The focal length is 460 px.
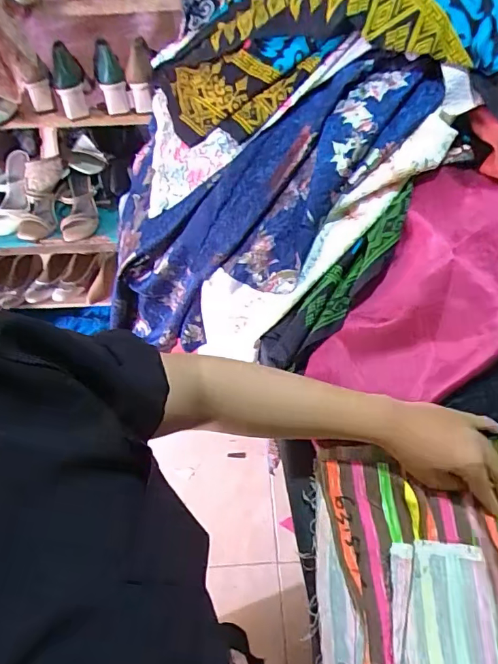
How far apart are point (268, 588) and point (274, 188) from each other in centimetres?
105.5

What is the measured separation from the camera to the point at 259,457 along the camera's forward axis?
1.42 metres

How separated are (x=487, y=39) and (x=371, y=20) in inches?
5.65

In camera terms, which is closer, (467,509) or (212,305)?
(467,509)

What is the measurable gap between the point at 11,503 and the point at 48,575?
0.04 metres

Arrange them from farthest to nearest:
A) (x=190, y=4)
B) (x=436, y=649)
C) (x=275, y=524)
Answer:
(x=275, y=524) → (x=190, y=4) → (x=436, y=649)

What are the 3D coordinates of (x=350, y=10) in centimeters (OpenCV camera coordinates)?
(12.0, -38.1, 54.6)

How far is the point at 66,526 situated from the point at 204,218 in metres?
0.51

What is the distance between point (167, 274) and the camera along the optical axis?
75.6 centimetres

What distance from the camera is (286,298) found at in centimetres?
58.0

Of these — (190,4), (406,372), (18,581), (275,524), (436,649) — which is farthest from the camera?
(275,524)

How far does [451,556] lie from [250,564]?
0.95 metres

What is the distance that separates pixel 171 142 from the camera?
2.487 feet

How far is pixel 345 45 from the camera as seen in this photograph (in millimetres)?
573

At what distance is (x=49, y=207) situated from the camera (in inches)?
47.33

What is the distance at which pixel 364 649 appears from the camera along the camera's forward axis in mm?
383

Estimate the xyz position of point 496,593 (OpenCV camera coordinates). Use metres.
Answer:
(0.216, 0.229, 0.403)

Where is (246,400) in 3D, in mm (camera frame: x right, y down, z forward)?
(-2, 65, 439)

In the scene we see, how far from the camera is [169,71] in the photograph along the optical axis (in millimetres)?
815

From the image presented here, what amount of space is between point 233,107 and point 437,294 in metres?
0.38

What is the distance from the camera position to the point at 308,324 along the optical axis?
0.56 meters

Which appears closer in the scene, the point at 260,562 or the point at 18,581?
the point at 18,581

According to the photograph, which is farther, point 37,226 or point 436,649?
point 37,226
